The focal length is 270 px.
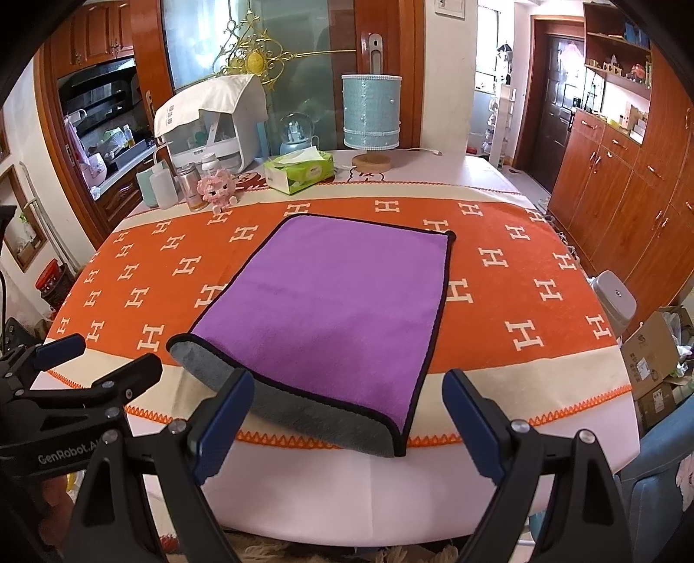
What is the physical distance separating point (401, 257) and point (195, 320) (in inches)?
12.06

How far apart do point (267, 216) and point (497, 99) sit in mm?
2991

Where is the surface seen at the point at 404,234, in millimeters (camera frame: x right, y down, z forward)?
(91, -102, 412)

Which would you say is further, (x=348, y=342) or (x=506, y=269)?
(x=506, y=269)

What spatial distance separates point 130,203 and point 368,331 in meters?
1.788

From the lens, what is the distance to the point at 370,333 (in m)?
0.300

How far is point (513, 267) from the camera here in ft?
1.197

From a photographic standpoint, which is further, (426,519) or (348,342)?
(348,342)

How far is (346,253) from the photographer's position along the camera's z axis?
1.272ft

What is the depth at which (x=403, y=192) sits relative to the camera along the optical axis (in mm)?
516

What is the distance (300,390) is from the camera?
0.828ft

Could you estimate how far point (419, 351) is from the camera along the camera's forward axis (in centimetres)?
28.1

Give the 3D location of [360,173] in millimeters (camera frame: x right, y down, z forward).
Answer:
(30, -301, 590)

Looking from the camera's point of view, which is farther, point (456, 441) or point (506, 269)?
point (506, 269)

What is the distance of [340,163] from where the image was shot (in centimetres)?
64.3

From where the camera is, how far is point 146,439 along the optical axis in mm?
70

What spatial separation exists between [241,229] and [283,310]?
0.742ft

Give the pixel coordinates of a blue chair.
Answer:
(664, 477)
